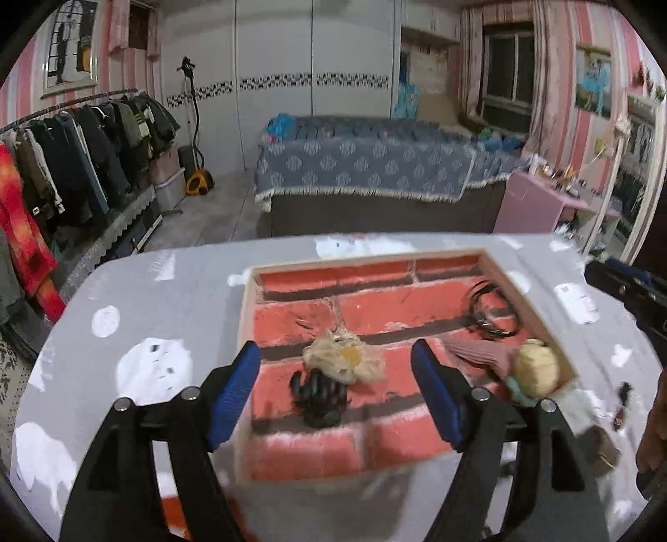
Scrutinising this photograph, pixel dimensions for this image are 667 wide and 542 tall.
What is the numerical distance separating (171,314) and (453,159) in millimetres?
1592

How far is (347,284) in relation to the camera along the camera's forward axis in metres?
0.323

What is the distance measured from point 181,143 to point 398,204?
2876mm

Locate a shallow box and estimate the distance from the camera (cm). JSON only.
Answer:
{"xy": [246, 316], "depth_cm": 25.0}

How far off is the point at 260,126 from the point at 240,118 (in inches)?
11.17

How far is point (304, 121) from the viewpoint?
250.7cm

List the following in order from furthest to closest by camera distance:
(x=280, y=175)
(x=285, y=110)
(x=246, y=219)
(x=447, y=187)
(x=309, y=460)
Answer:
(x=285, y=110) > (x=246, y=219) > (x=447, y=187) > (x=280, y=175) > (x=309, y=460)

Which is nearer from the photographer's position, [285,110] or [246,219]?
[246,219]

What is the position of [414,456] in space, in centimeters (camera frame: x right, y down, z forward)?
(6.6, 14.9, 16.3)

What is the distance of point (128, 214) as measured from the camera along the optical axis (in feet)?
4.828

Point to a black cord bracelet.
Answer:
(490, 311)

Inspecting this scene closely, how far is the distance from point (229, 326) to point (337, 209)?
48.47 inches

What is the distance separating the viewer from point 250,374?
0.326 feet

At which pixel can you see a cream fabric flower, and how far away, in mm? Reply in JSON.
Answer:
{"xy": [343, 360], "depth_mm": 186}

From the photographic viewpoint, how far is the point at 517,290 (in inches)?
10.63

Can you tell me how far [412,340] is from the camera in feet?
0.843

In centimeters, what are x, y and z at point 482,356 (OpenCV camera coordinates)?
(15.0, 8.3, 21.8)

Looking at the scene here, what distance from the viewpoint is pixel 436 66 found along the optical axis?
2.439m

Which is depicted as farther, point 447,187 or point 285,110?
point 285,110

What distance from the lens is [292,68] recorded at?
231.1 centimetres
